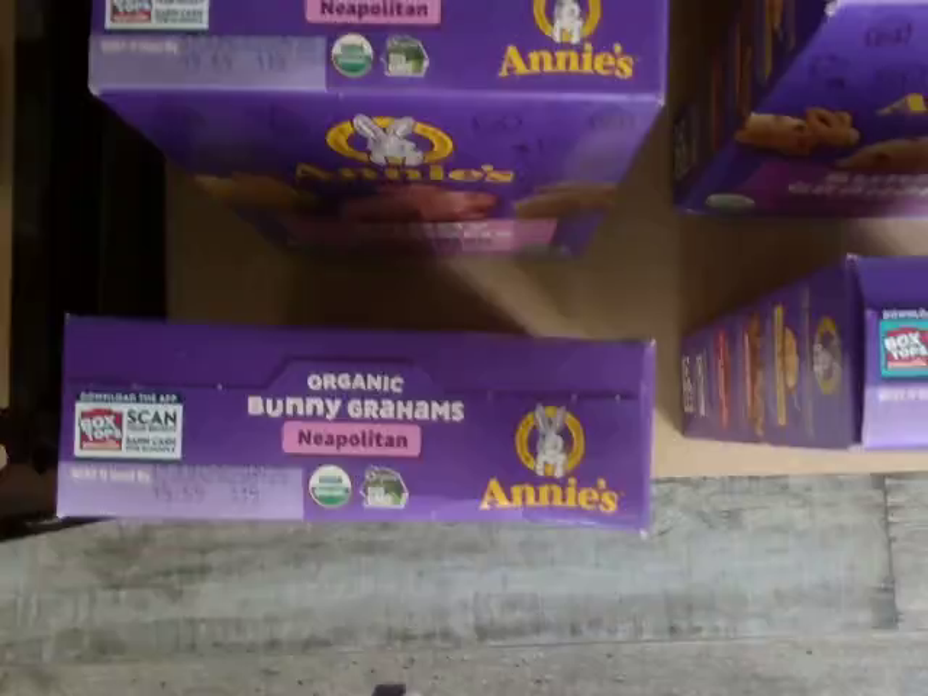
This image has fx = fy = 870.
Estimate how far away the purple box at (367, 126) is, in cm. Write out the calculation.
Real size ≈ 13.4 cm
Edges: (134, 126), (650, 126)
Size in pixels = 650 - 134 = 516 px
Depth = focal length * real size / size in pixels = 870 * 13.4 / 516 = 22.6 cm
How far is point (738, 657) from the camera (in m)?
0.455
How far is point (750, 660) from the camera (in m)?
0.455
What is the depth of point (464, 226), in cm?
33.2
